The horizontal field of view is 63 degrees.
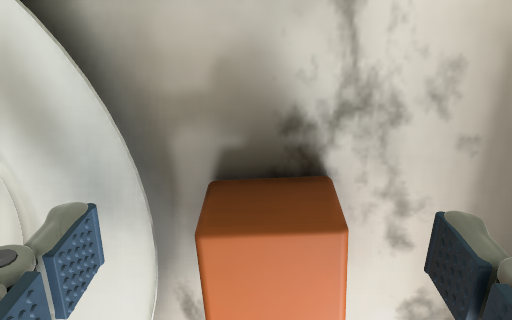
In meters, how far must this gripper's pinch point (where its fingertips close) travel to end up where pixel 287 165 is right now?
0.039

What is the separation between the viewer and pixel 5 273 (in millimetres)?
100

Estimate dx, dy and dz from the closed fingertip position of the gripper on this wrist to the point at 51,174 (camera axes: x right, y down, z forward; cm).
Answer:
(-7.6, -1.9, 1.3)

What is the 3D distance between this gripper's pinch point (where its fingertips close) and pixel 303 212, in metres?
0.015

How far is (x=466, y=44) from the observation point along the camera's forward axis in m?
0.148

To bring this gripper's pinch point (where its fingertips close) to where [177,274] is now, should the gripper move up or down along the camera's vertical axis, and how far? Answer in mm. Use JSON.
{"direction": "down", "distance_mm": 27}

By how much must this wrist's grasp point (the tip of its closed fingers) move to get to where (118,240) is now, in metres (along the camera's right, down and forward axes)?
(-0.054, 0.006, 0.021)

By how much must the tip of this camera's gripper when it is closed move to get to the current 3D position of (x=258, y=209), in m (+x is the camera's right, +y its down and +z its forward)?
(-0.002, -0.008, 0.007)

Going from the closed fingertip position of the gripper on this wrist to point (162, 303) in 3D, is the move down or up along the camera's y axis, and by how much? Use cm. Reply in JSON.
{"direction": "down", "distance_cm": 4.2}

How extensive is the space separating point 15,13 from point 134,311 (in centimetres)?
11.7

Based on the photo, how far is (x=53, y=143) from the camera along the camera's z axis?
145mm

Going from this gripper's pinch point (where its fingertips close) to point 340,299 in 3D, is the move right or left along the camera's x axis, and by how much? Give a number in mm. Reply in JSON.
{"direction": "right", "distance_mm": 26}

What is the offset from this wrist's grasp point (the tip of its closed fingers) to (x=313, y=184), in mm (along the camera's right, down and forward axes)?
(19, -15, 22)

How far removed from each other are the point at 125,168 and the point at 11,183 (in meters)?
0.049

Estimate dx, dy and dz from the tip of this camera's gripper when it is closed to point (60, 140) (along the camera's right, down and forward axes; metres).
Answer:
(-0.070, -0.031, 0.006)

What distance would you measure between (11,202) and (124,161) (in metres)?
0.062

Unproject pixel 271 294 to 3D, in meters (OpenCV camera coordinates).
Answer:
(0.005, 0.046, 0.143)

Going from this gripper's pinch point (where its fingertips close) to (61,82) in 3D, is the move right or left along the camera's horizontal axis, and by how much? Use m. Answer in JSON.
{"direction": "left", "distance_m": 0.065}

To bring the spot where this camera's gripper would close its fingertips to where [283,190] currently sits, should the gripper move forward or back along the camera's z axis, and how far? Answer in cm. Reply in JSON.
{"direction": "forward", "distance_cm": 1.9}

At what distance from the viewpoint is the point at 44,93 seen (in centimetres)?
13.7
